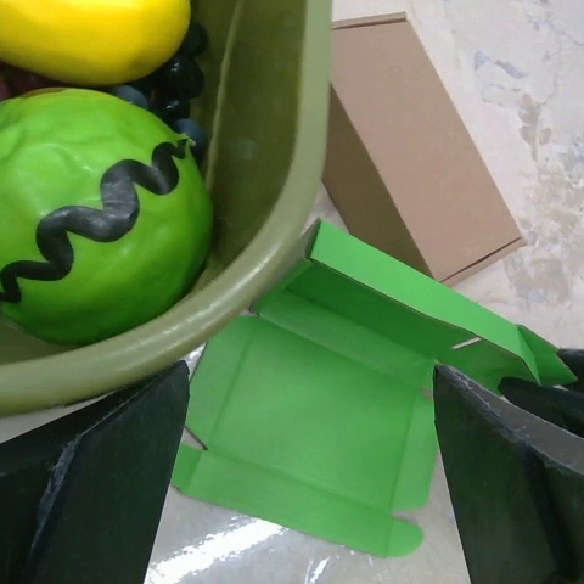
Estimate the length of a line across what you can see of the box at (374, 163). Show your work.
Real span ≈ 10.4 cm
Edge pixels: (327, 188), (460, 119)
Span in pixels = √((460 - 327)² + (188 - 119)²) = 150 px
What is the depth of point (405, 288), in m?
0.226
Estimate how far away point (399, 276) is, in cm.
22.7
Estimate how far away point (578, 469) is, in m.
0.071
